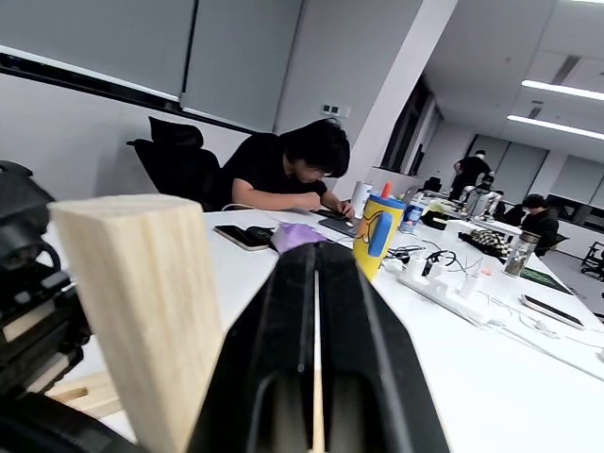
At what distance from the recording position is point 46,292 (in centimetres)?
15.2

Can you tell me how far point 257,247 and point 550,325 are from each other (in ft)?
2.62

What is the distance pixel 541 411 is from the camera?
0.42 m

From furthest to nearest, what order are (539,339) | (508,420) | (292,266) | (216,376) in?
(539,339)
(508,420)
(292,266)
(216,376)

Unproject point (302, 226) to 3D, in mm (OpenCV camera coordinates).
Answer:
(-9, -38, 730)

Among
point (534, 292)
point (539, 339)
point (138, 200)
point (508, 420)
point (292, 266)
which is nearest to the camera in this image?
point (292, 266)

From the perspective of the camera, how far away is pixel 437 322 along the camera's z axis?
606mm

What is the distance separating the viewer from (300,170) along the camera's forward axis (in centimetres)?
116.3

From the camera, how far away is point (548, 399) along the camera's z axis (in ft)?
1.50

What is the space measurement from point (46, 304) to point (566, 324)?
1115 mm

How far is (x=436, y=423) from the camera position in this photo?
0.05 meters

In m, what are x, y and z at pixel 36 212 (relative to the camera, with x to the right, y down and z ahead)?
(-0.138, -0.014, 0.146)

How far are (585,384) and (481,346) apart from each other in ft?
0.66

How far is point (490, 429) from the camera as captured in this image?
36.3 centimetres

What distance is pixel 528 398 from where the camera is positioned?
0.45m

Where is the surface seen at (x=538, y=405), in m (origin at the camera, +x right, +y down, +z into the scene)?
(0.359, 0.254, 0.437)

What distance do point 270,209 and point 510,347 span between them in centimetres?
81.3

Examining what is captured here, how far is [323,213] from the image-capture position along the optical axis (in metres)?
1.26

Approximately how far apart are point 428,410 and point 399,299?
2.135ft

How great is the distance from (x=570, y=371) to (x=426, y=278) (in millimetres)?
328

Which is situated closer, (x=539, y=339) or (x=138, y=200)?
(x=138, y=200)

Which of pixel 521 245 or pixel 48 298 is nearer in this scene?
pixel 48 298
